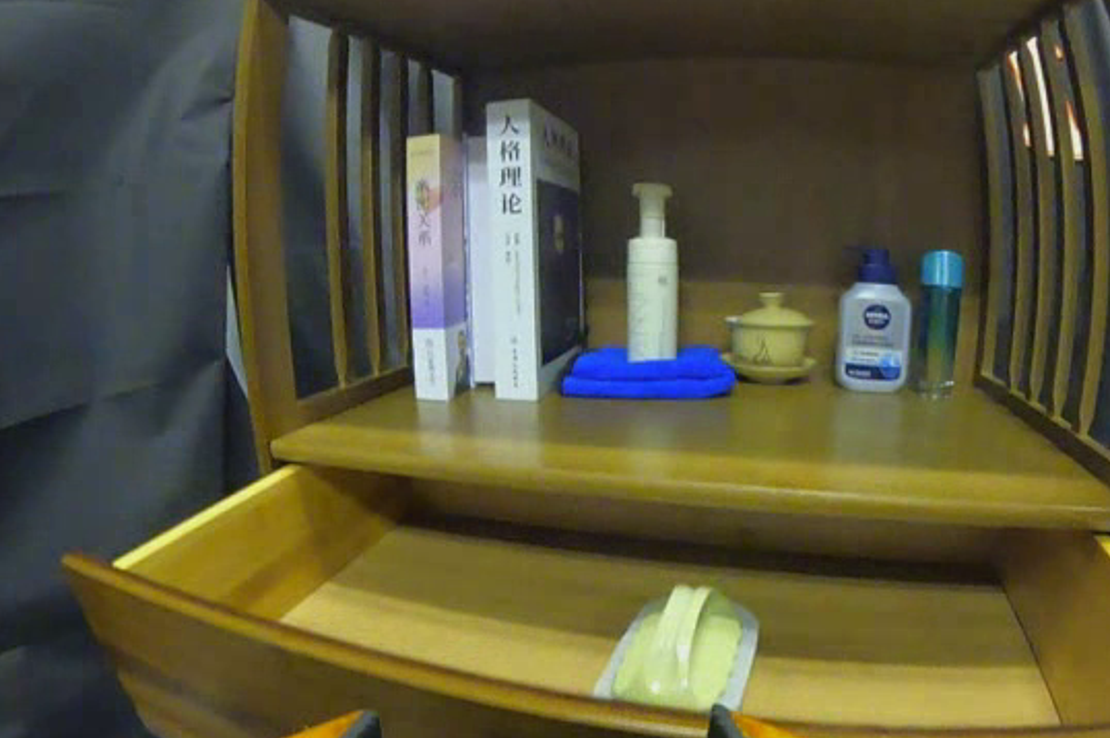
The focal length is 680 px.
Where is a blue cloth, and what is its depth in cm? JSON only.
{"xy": [603, 376], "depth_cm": 52.0}
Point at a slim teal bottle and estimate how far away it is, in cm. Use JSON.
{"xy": [943, 269], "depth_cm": 47.6}
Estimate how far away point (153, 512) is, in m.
0.839
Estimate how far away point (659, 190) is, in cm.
53.1
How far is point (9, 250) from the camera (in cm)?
60.8
